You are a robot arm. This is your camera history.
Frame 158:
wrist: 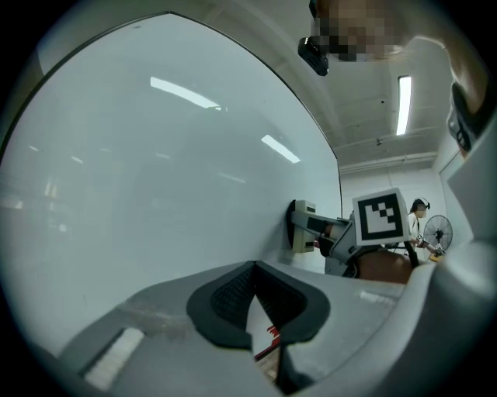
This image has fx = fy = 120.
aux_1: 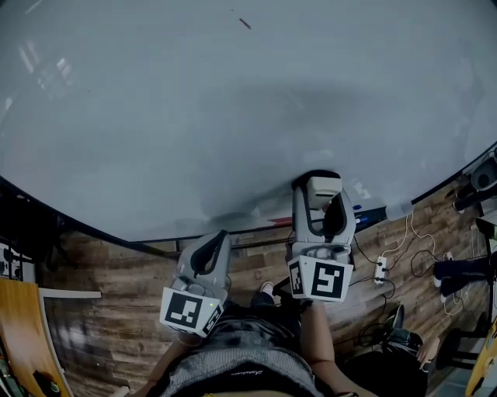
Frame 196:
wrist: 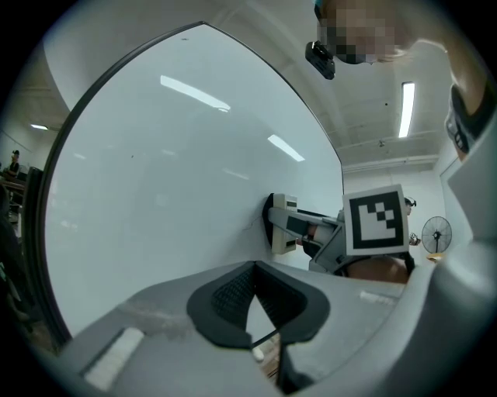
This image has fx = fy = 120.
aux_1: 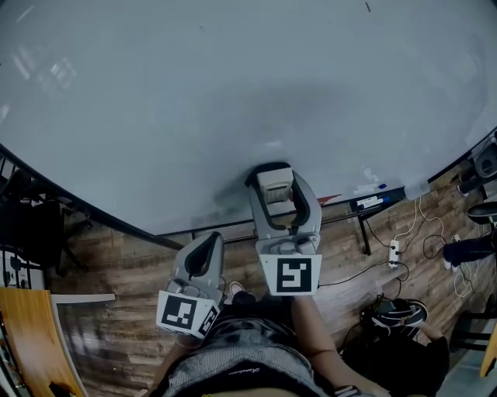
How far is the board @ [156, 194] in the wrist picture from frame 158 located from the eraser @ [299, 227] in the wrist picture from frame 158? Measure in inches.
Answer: About 9.9 inches.
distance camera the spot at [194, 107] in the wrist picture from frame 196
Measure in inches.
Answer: About 6.3 inches.
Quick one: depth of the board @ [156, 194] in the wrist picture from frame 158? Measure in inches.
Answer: About 4.5 inches.
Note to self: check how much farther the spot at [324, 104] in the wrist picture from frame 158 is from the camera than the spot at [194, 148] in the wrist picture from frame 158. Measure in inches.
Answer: About 71.7 inches.
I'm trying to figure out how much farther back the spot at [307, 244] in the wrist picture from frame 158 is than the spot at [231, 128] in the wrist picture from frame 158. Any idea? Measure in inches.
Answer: About 1.5 inches.
